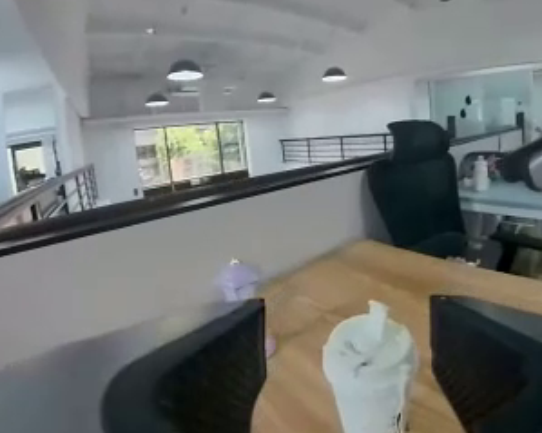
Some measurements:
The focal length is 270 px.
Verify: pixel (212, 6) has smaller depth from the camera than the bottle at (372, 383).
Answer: no
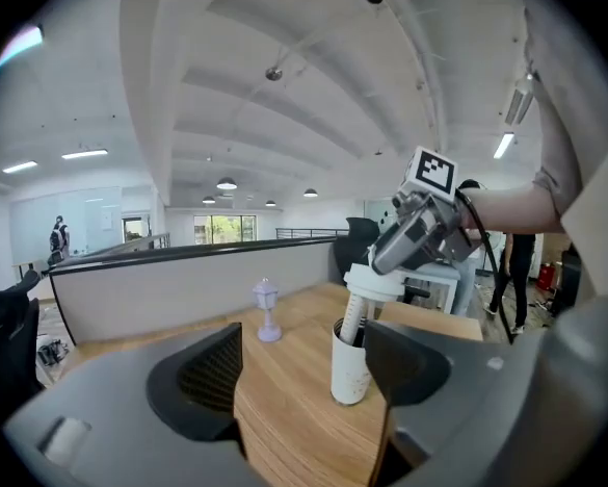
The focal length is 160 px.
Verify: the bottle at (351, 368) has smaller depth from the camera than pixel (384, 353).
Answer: no
